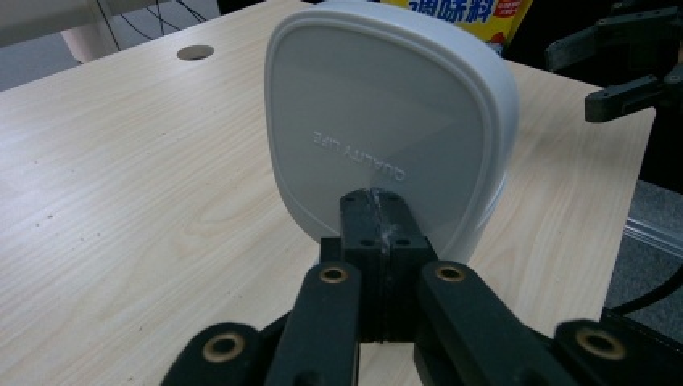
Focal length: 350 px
Prompt: Estimate the real-world distance between the point at (173, 137) and the point at (633, 41). Use a full sentence.
Response: In the real scene, the point at (173, 137) and the point at (633, 41) are separated by 411 mm, point to point.

Prompt: Is the point at (173, 137) less than 240 mm away from where the picture was taken?
Response: No.

Prompt: how far apart the point at (635, 110) and the point at (121, 275)
Reply in plain English.
Response: Straight-line distance, the point at (635, 110) to the point at (121, 275): 371 mm.

Prompt: Quick one: depth of the point at (405, 322)? Use a full sentence.
Response: Along the camera's viewing axis, the point at (405, 322) is 83 mm out.

Prompt: Kindly provide the distance between the point at (405, 322) and the point at (63, 182). Use a full sentence.
Response: The point at (405, 322) and the point at (63, 182) sit about 328 mm from each other.

Prompt: Figure out whether the point at (121, 275) or the point at (633, 41) is nearer the camera. Use a full sentence.
Response: Of the point at (121, 275) and the point at (633, 41), the one nearer the lens is the point at (121, 275).

Prompt: which is nearer, the point at (572, 269) or the point at (63, 182)
Use a full sentence.
Response: Between the point at (572, 269) and the point at (63, 182), the one that comes first in depth is the point at (572, 269).

